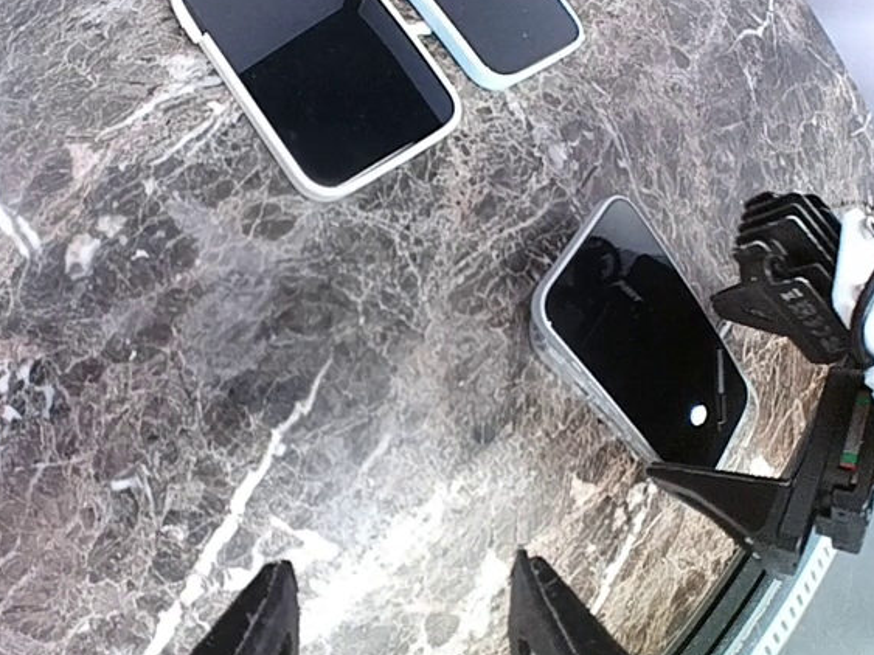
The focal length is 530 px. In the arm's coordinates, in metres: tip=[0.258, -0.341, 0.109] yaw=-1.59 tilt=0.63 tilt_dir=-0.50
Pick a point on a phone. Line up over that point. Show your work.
Phone: pixel (638, 332)
Where the gripper would land: (318, 487)
Error right in the picture ≈ 0.130 m
Error up in the picture ≈ 0.055 m
Picture right, in the arm's axes = (cos(yaw), sin(yaw)) = (cos(-1.59), sin(-1.59)) = (-0.019, -1.000)
Picture up, in the arm's axes = (-sin(yaw), cos(yaw)) = (1.000, -0.019)
Move = error right × picture right + error up × picture up = 0.130 × (-0.019, -1.000) + 0.055 × (1.000, -0.019) = (0.053, -0.131) m
Goal = tip + move = (0.258, -0.341) + (0.053, -0.131) = (0.311, -0.472) m
Length of the move = √(0.053² + (-0.131)²) = 0.141 m
Already lined up (within 0.02 m)? 0.141 ≥ 0.02, so no
